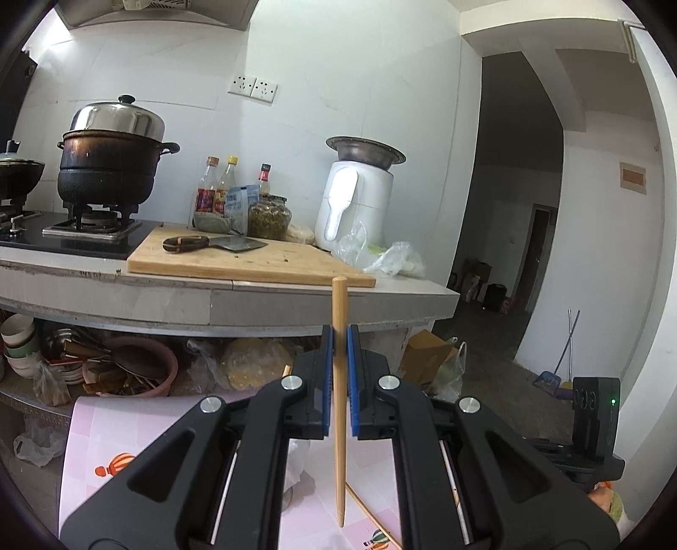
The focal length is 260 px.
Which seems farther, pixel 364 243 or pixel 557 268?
pixel 557 268

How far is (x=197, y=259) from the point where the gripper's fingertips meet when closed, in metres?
0.320

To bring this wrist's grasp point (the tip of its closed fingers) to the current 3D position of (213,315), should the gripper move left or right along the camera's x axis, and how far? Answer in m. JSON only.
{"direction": "left", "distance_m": 0.187}

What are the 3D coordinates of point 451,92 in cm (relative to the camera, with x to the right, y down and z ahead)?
(66.6, -105.5, 118.8)

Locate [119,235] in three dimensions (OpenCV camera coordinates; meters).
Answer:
(-0.451, -0.068, 0.383)

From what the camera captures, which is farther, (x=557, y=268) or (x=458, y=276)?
(x=458, y=276)

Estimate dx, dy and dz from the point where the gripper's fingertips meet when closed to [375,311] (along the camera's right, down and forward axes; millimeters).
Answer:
(69, 49, 377)

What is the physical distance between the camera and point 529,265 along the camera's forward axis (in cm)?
385.9

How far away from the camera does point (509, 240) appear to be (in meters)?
4.077

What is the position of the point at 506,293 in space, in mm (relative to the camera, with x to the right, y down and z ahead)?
(3058, 457, 4077)

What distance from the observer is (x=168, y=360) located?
55.8 centimetres

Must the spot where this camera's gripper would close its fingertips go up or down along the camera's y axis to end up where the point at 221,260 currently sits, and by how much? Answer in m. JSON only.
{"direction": "up", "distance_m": 0.049}

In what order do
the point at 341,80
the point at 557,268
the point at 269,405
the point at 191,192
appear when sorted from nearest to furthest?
the point at 269,405
the point at 191,192
the point at 341,80
the point at 557,268

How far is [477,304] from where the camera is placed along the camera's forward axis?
13.881 feet

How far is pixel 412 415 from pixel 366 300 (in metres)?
0.427

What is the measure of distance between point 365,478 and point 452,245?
56.01 inches

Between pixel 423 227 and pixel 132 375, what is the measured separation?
138.2cm

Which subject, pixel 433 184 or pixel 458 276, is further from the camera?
pixel 458 276

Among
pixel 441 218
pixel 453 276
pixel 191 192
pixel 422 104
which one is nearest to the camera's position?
pixel 191 192

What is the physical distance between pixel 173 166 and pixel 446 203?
4.453ft

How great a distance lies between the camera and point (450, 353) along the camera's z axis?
1.255m

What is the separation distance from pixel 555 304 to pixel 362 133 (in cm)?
226.2

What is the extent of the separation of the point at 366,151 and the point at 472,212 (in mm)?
4796

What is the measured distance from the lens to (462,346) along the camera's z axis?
1374 mm

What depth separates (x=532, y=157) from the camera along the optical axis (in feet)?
11.492

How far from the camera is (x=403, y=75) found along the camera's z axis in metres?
1.009

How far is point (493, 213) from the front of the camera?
4334mm
